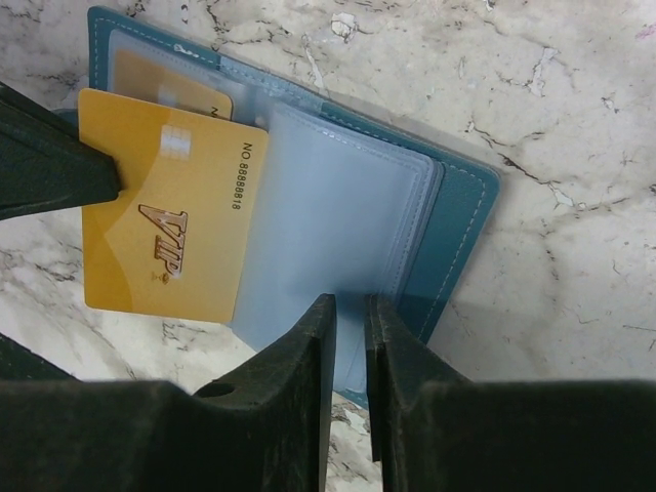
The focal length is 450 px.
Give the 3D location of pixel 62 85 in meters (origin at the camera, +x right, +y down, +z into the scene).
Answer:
(-0.111, -0.068, 0.198)

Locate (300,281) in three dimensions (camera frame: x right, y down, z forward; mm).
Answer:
(-9, 12, 156)

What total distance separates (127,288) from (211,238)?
0.039 metres

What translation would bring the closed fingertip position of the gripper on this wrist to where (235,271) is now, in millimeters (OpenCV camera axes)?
(-42, -10, 20)

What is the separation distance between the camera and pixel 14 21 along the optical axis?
19.9 centimetres

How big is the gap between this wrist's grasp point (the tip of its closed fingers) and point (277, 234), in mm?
35

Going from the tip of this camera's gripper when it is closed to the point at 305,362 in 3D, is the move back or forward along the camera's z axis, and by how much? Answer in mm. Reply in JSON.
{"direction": "back", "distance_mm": 59}

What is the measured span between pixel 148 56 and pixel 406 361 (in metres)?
0.139

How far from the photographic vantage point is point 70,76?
0.194 m

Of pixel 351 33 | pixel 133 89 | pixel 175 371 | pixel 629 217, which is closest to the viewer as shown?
pixel 629 217

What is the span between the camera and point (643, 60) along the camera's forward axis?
0.099 meters

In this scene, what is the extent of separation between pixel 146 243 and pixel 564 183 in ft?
0.451

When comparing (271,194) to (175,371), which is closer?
(271,194)

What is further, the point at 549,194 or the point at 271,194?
the point at 271,194

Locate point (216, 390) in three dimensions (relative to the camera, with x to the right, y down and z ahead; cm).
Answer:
(-1.8, 2.4, 7.6)

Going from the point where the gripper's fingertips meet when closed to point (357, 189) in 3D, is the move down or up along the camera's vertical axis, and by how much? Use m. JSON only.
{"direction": "up", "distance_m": 0.037}

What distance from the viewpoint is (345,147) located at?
0.133m

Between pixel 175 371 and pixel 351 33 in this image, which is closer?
pixel 351 33

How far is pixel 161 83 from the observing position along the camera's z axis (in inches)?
6.27

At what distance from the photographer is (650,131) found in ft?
0.336

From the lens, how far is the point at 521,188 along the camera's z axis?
0.398 feet

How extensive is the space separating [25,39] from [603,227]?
0.234 m

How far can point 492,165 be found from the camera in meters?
0.123

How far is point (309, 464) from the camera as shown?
0.260 feet

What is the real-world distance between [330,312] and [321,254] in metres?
0.027

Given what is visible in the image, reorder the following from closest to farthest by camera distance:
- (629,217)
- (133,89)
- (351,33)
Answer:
(629,217)
(351,33)
(133,89)

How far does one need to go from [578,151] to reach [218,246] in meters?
0.121
